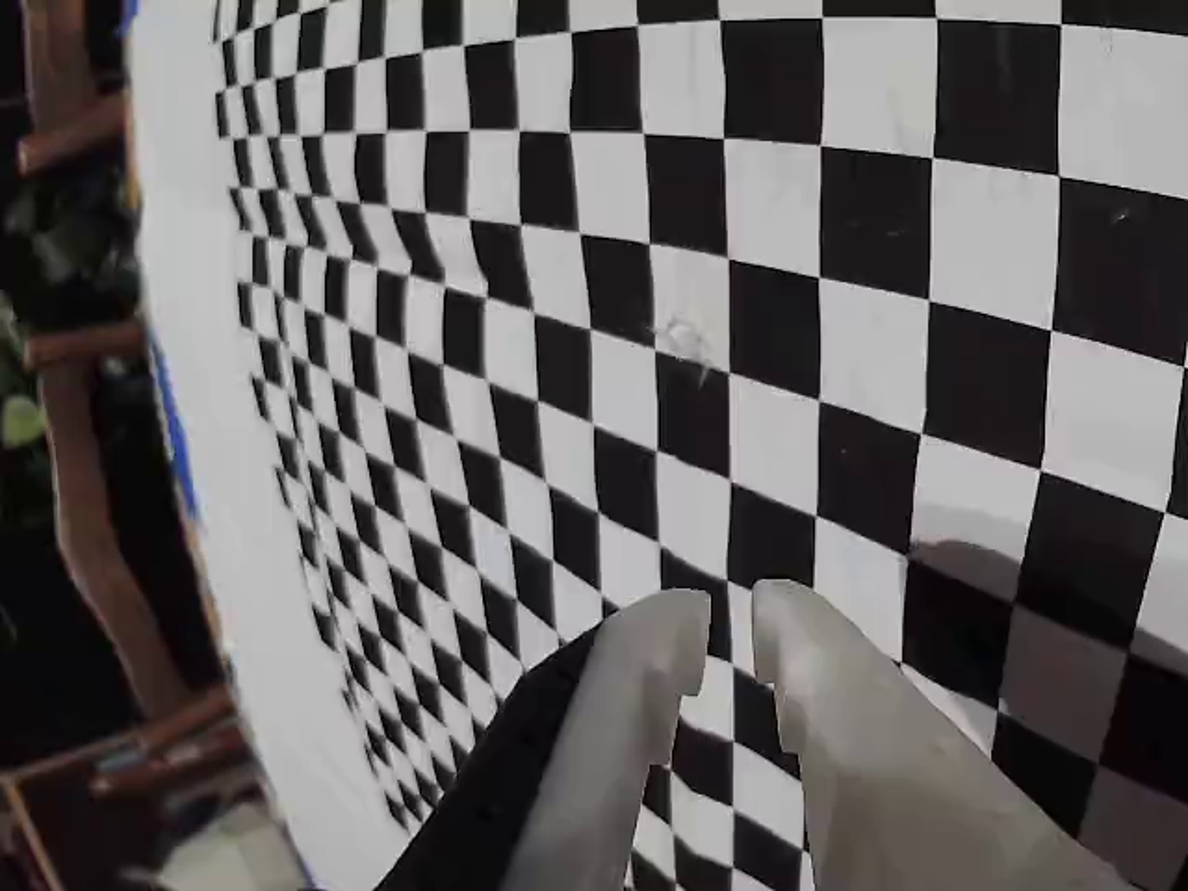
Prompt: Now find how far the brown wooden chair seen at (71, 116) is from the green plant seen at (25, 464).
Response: The distance is about 48.6cm.

